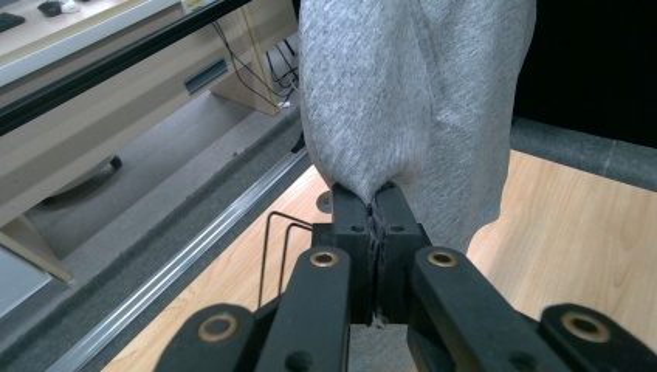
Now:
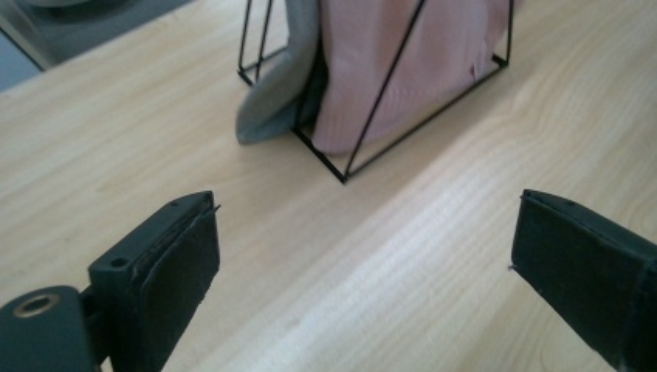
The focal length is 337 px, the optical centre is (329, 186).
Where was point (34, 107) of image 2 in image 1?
out of view
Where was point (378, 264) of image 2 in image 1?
out of view
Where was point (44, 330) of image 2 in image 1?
on the gripper
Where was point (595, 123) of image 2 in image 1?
hidden
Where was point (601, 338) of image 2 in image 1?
on the gripper
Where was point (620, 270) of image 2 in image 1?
on the gripper
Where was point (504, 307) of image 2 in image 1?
out of view
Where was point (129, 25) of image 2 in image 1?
[117, 200]
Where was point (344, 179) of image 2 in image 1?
out of view
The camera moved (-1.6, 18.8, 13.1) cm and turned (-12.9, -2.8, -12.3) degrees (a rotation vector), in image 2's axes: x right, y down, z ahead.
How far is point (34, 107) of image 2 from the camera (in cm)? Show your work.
In image 1: out of view, so can't triangulate
Depth by eye ≈ 31.4 cm
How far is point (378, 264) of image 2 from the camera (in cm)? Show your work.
In image 1: out of view, so can't triangulate
Depth by eye ≈ 21.7 cm
